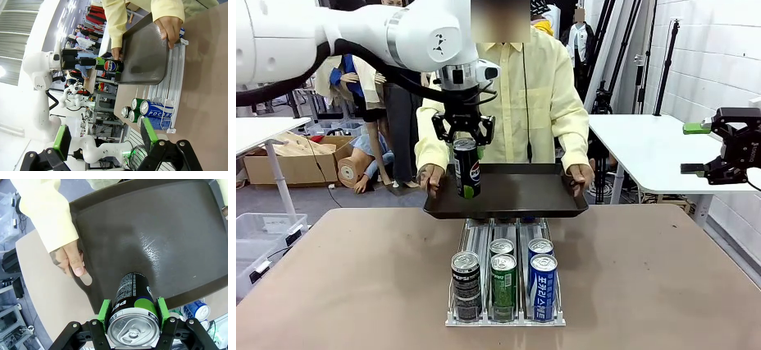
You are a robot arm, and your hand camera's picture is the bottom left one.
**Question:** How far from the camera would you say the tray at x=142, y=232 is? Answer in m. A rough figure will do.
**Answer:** 0.25 metres

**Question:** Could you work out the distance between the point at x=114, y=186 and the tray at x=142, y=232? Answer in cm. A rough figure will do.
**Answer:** 11 centimetres

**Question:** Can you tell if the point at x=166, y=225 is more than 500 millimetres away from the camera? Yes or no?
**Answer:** no

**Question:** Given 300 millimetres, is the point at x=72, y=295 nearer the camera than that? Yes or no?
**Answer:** no

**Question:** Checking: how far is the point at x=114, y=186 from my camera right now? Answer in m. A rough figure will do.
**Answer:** 0.22 metres

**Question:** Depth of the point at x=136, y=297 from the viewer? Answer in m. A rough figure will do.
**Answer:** 0.13 metres

